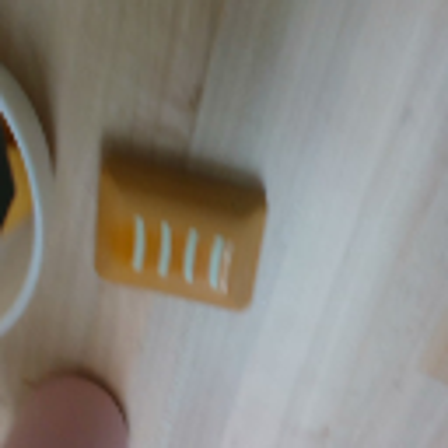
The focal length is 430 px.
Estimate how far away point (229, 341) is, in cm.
27.4
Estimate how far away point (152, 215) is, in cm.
22.4
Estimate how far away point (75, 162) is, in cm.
24.4
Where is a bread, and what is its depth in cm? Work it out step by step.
Position in the image: (180, 229)
Opposite edges: (98, 212), (258, 248)
Span in the image = √((258 - 98)² + (248 - 212)²) = 164 px
Actual span ≈ 8.7 cm
Distance from the camera = focal length · actual span / span in the image = 430 · 8.7 / 164 = 22.8 cm
